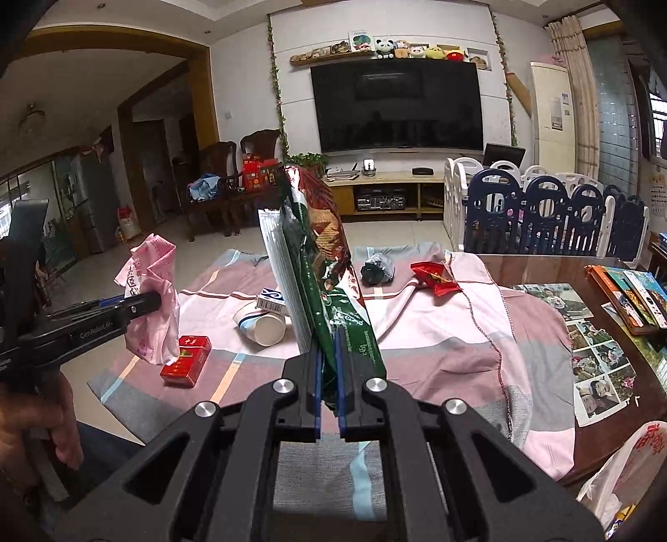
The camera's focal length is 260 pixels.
[INFO] point <408, 65> depth from viewpoint (meters): 1.80
[INFO] farther-by point <382, 100> vs point <323, 230> (meters): 1.93
[INFO] far object point <348, 135> vs point <203, 315>: point <348, 135>
[INFO] point <299, 84> observed depth (meters): 2.14
[INFO] point <231, 109> depth from viewpoint (meters): 2.43
